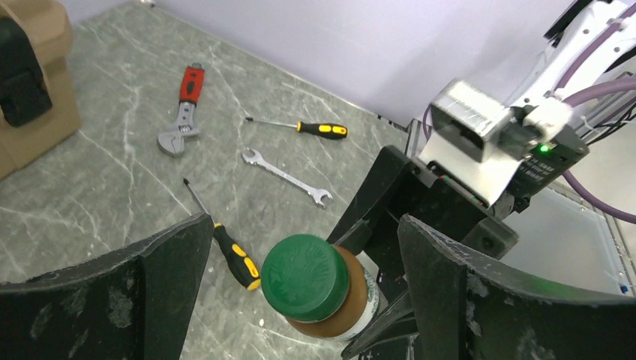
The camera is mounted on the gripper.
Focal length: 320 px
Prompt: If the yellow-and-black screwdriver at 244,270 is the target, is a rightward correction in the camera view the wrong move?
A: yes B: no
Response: A

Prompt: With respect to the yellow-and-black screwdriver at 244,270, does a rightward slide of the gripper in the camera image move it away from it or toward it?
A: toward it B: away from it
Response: B

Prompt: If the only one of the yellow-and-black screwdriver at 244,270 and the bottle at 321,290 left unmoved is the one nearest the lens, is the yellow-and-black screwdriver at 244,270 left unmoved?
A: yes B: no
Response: B

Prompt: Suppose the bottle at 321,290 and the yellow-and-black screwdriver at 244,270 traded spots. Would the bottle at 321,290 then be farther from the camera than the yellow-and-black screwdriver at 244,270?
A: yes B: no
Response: A

